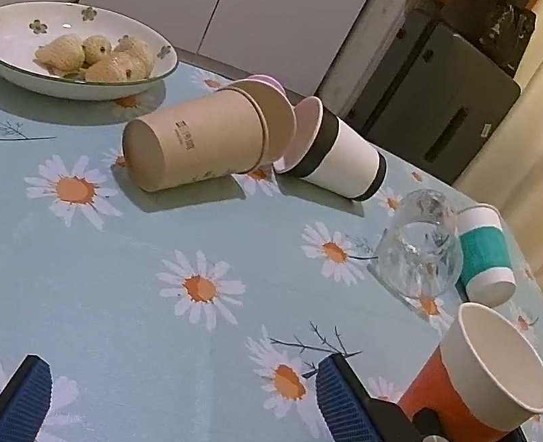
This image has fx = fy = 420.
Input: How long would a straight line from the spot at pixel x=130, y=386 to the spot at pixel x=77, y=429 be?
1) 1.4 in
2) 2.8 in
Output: 1
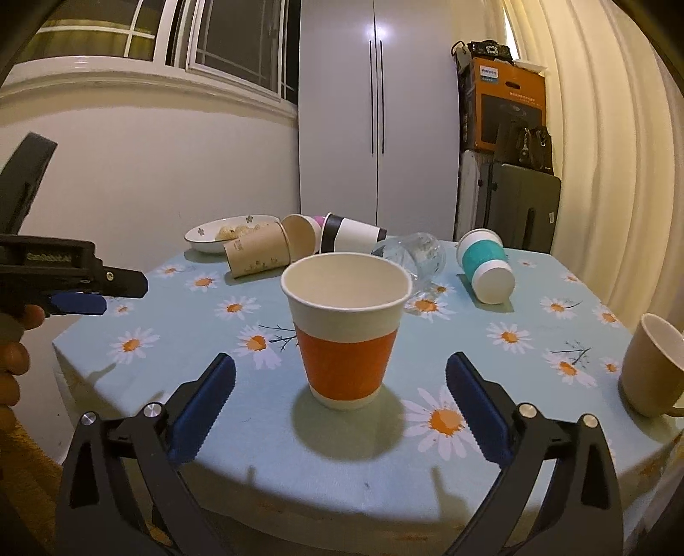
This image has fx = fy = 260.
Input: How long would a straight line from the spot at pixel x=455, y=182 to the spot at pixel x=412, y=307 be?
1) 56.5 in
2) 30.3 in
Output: 1
